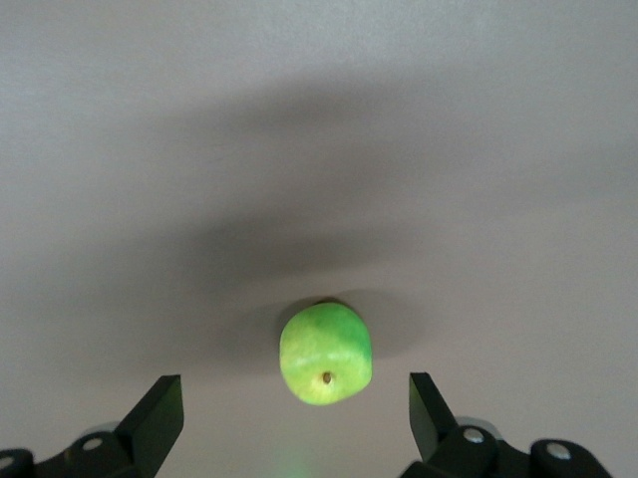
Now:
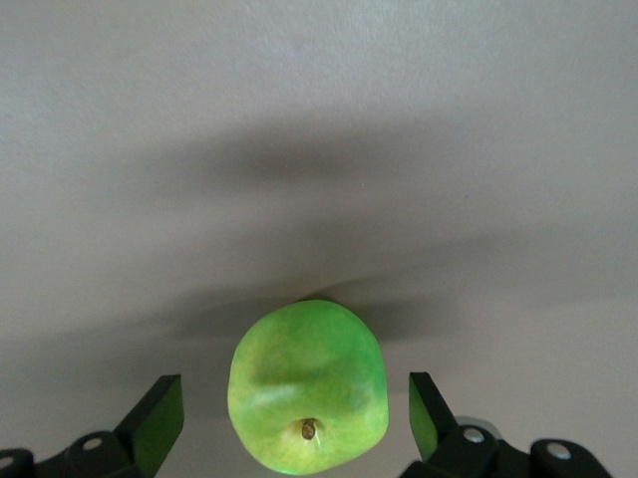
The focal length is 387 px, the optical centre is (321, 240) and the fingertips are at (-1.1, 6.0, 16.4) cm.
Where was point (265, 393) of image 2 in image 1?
[303, 358]
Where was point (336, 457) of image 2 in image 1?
[342, 394]
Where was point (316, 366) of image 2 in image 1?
[332, 344]
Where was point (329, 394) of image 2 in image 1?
[339, 359]
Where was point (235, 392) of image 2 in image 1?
[286, 358]
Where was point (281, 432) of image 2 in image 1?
[311, 380]
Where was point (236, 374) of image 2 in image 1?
[285, 348]
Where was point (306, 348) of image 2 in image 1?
[326, 334]
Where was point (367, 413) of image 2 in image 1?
[360, 369]
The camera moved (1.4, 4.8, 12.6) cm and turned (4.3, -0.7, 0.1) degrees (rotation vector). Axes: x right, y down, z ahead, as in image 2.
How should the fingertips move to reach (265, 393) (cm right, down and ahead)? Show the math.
Same point in image 1: (303, 358)
Lens distortion: small
Without the rotation = (303, 358) rotated by (-4.3, 0.7, -0.1) degrees = (308, 391)
Shift in x = 308 - 265 = 43 px
Pixels from centre = 308 - 321 = -13 px
Depth = (focal length × move right - pixels from centre × move ahead) / shift = (387 × 1.4 - (-13) × 12.6) / 43 = (541.8 - (-163.8)) / 43 = 705.6 / 43 = 16.4 cm
Right of the camera = (x - centre x) × depth / focal length = (265 - 321) × 16.4 / 387 = -2.4 cm
Down from the camera = (y - centre y) × depth / focal length = (393 - 240) × 16.4 / 387 = 6.5 cm
Offset = (right, down, depth) - fingertips = (-2.4, 6.5, 16.4) - (-1.1, 6.0, 16.4) = (-1.3, 0.5, 0.0) cm
Would closing now pinch that exact spot? yes
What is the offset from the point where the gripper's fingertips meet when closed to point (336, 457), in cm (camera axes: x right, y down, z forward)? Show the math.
Same point in image 1: (342, 394)
Lens distortion: small
Without the rotation = (342, 394) rotated by (-4.3, 0.7, -0.1) degrees = (348, 429)
Shift in y = 429 - 457 = -28 px
Pixels from centre = 429 - 240 = 189 px
Depth = (focal length × move down - pixels from centre × move ahead) / shift = (387 × 4.8 - 189 × 12.6) / (-28) = (1857.6 - 2381.4) / (-28) = -523.8 / (-28) = 18.7 cm
Right of the camera ≈ 0.7 cm
Down from the camera ≈ 10.7 cm
Offset = (right, down, depth) - fingertips = (0.7, 10.7, 18.7) - (-1.1, 6.0, 16.4) = (1.8, 4.7, 2.3) cm
Would closing now pinch that exact spot? no
